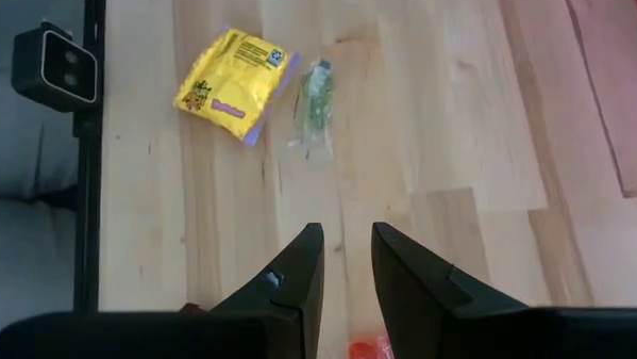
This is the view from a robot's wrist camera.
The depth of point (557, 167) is 9 inches.
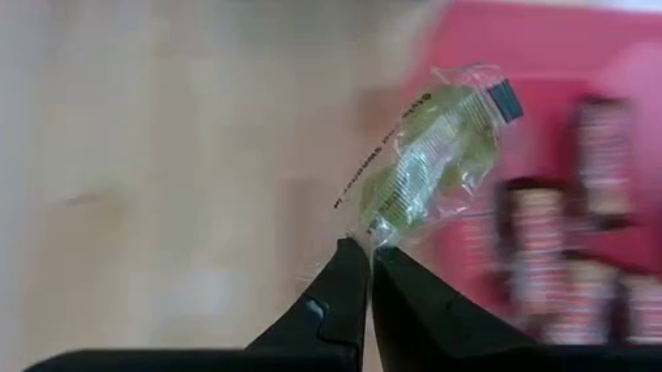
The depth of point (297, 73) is 11 inches.
